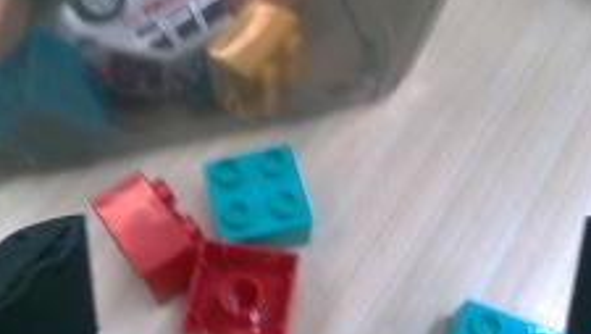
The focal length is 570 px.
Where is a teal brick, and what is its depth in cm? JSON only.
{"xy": [258, 193], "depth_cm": 19.5}
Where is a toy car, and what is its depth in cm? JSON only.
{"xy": [153, 1], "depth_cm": 14.9}
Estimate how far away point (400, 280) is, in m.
0.202
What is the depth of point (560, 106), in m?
0.234
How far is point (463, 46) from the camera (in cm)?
24.7
